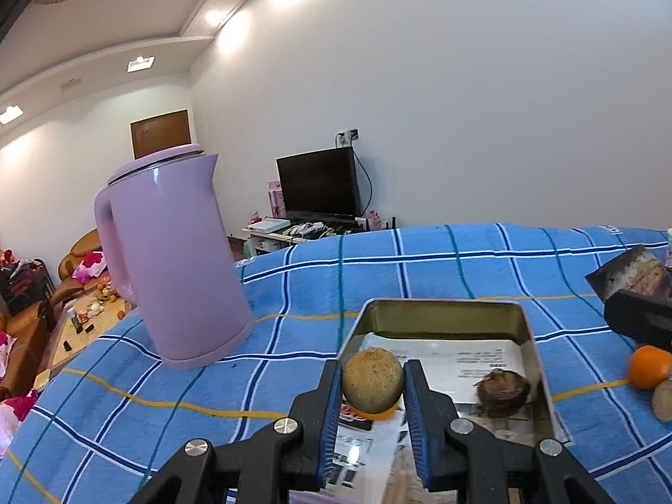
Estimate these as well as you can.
How wide does the hand have to open to take the small tan round fruit at (x=373, y=381), in centimetres? Leave out the unit. 2.3
the depth at the small tan round fruit at (x=373, y=381), in centimetres? Leave out the unit. 10.6
